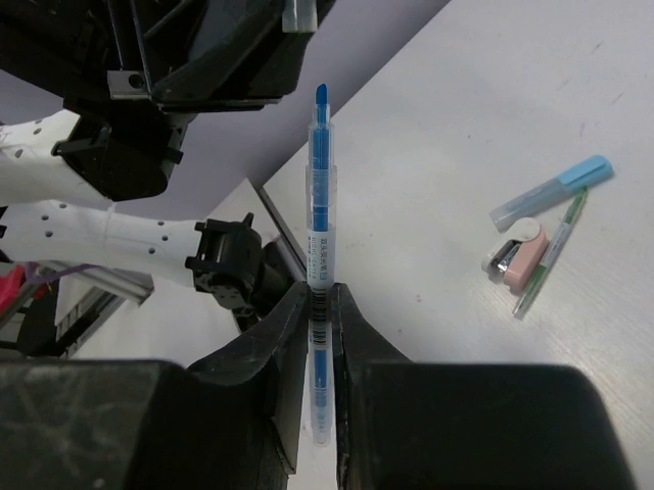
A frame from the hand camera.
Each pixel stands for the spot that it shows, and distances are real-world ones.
- d(point (467, 92), point (519, 319)): 33 cm.
- farther of point (89, 312) and point (201, 44): Point (89, 312).
- point (557, 424) to point (483, 49) dist: 64 cm.
- point (173, 307) depth from viewpoint: 70 cm.
- closer to viewer point (519, 319) vs point (467, 92): Point (519, 319).
- depth of point (557, 424): 3 cm.
- point (483, 49) depth: 57 cm.
